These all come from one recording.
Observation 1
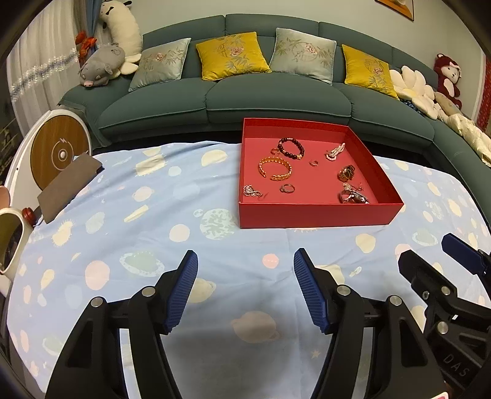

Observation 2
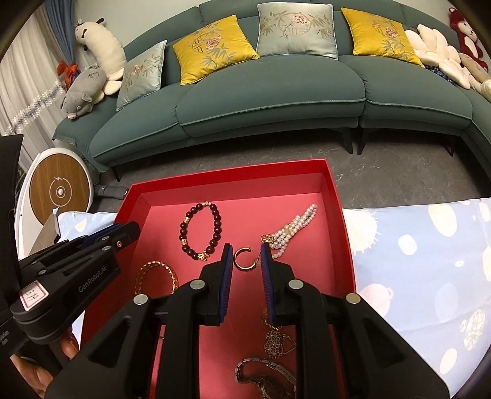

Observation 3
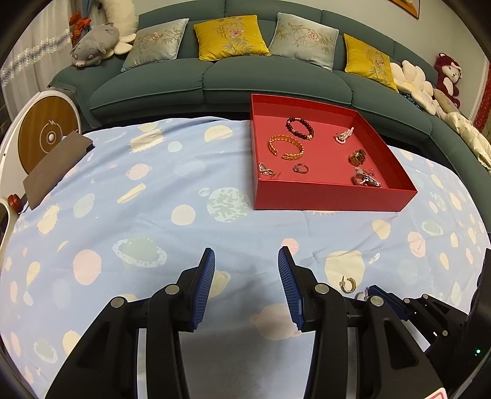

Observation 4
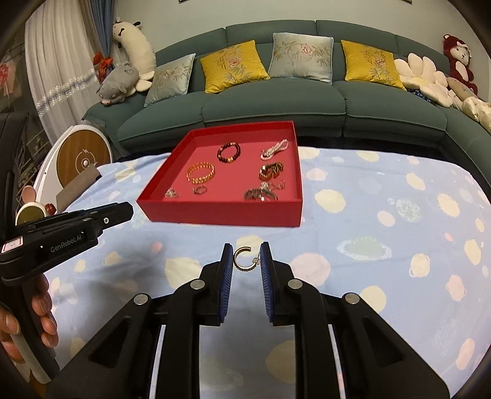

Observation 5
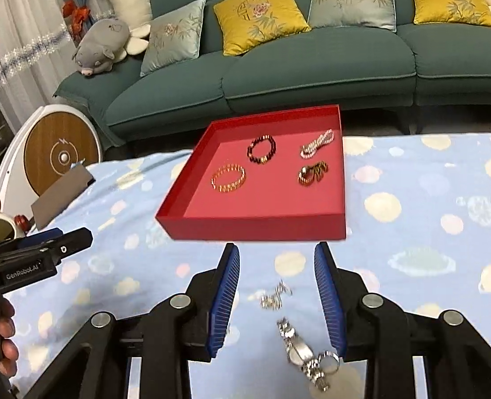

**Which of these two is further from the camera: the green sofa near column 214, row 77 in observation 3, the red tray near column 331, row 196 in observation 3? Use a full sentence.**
Of the green sofa near column 214, row 77 in observation 3 and the red tray near column 331, row 196 in observation 3, the more distant from the viewpoint is the green sofa.

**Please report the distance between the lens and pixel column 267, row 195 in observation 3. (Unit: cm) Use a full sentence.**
Seen from the camera, pixel column 267, row 195 in observation 3 lies at a depth of 19.9 centimeters.

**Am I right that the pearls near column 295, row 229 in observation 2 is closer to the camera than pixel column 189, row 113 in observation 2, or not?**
Yes

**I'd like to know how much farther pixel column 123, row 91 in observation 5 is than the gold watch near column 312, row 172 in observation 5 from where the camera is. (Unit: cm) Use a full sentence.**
Behind the gold watch near column 312, row 172 in observation 5, at a greater camera distance, sits pixel column 123, row 91 in observation 5, by 95.7 centimeters.

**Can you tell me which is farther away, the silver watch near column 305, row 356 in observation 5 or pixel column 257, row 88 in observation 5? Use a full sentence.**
Between the silver watch near column 305, row 356 in observation 5 and pixel column 257, row 88 in observation 5, the one lying at greater depth is pixel column 257, row 88 in observation 5.

